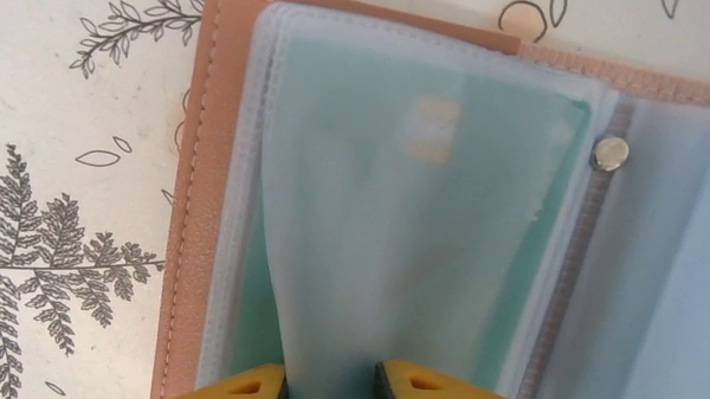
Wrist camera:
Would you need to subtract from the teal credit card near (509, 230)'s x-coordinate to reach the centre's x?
yes
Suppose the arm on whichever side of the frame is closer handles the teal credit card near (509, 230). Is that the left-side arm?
no
